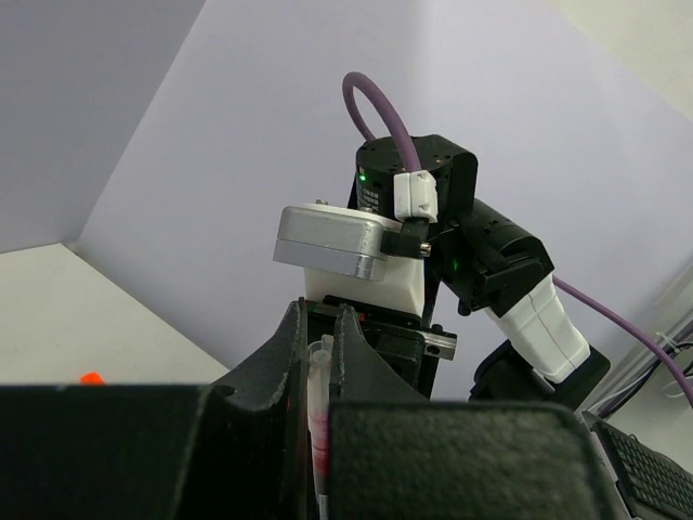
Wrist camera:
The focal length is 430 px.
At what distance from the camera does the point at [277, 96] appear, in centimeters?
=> Close to 77.5 centimeters.
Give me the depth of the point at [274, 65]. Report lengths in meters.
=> I'd estimate 0.765 meters.
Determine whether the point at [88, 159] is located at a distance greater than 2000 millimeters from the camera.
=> no
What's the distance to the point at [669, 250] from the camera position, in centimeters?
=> Around 74.9 centimeters.
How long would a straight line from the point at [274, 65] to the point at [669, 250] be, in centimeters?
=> Around 78.5 centimeters, point to point.
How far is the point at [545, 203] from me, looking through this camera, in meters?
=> 0.757 meters, roughly.
